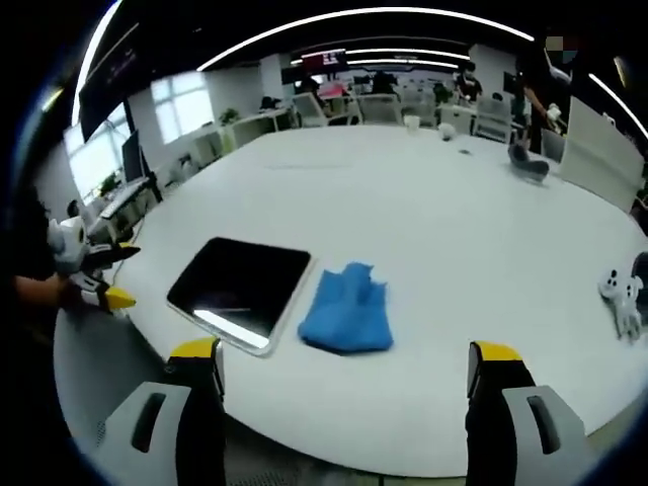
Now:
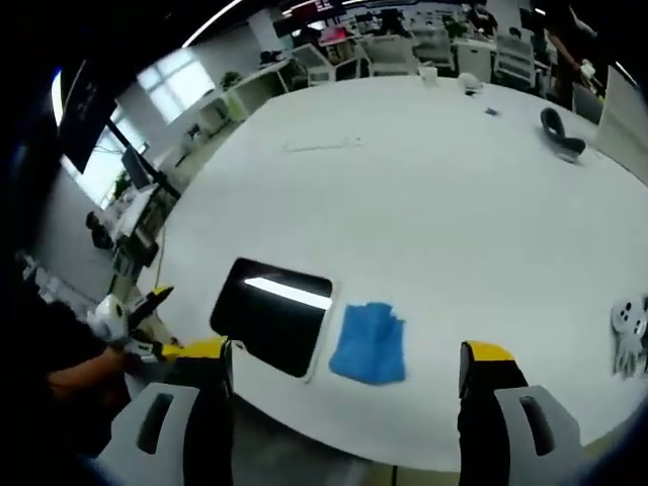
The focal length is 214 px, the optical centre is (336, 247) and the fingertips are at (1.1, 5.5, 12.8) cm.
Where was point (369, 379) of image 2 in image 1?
[347, 344]
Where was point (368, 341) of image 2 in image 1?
[346, 302]
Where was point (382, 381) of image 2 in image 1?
[364, 347]
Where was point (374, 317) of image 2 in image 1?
[353, 278]
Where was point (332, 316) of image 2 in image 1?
[305, 284]
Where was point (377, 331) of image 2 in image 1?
[356, 292]
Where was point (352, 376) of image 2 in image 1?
[325, 344]
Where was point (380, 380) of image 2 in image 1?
[361, 346]
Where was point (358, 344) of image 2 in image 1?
[335, 306]
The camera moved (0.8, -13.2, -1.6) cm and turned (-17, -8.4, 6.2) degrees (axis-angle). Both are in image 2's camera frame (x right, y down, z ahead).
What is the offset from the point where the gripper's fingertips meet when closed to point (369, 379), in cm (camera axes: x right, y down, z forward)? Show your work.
In image 1: (347, 344)
Lens distortion: too large to triangulate
Estimated depth ≈ 22.6 cm
Right of the camera ≈ 4.0 cm
Down from the camera ≈ 16.3 cm
From the fingertips = (right, down, depth) − fingertips = (4.0, 16.3, 22.6) − (1.1, 5.5, 12.8) = (2.9, 10.8, 9.8) cm
Between the fingers? no
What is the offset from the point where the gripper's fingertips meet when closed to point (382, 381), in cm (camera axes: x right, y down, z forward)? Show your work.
In image 1: (364, 347)
Lens distortion: too large to triangulate
Estimated depth ≈ 22.2 cm
Right of the camera ≈ 5.6 cm
Down from the camera ≈ 16.5 cm
From the fingertips = (right, down, depth) − fingertips = (5.6, 16.5, 22.2) − (1.1, 5.5, 12.8) = (4.5, 11.0, 9.4) cm
Between the fingers? no
